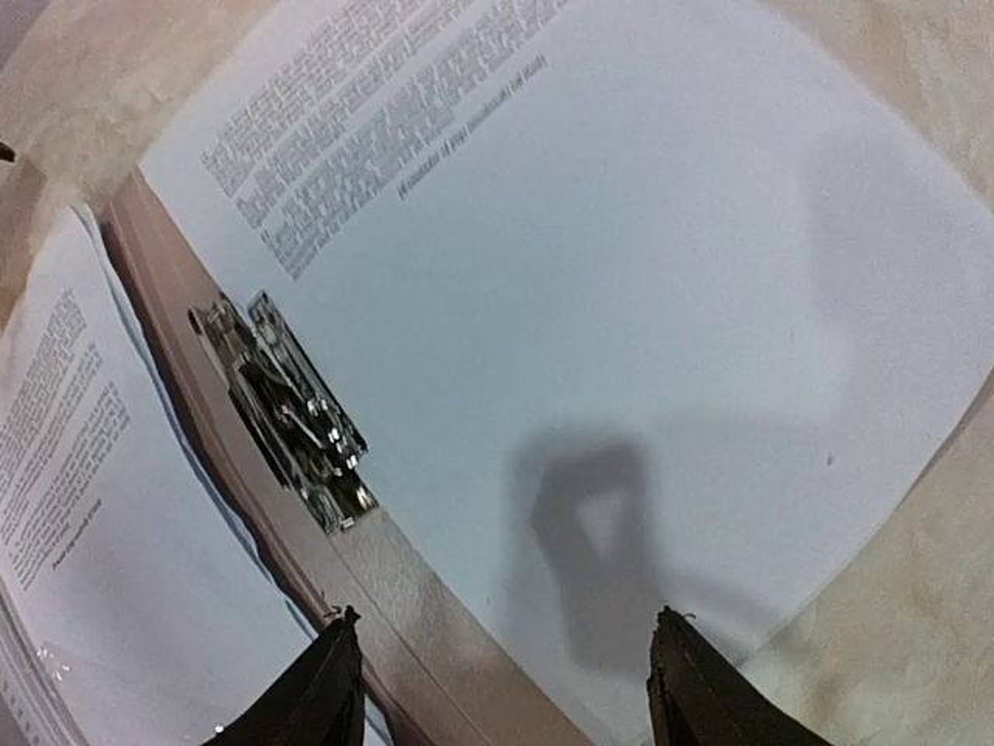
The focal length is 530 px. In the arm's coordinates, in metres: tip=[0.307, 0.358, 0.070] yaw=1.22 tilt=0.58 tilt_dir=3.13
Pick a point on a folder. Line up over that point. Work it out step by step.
Folder: pixel (389, 583)
Going straight down, the gripper lands at: (545, 573)
Offset right in the picture ~ -0.050 m
Offset up in the picture ~ -0.007 m
Picture right, in the arm's axes = (cos(yaw), sin(yaw)) = (cos(1.22), sin(1.22)) = (0.344, 0.939)
Picture up, in the arm's axes = (-sin(yaw), cos(yaw)) = (-0.939, 0.344)
Move = offset right * picture right + offset up * picture up = -0.050 * (0.344, 0.939) + (-0.007) * (-0.939, 0.344) = (-0.011, -0.049) m
New position = tip + move = (0.307, 0.358) + (-0.011, -0.049) = (0.296, 0.309) m
Length of the move = sqrt((-0.011)**2 + (-0.049)**2) = 0.050 m
Lined up to begin with (within 0.02 m)? 0.050 >= 0.02, so no
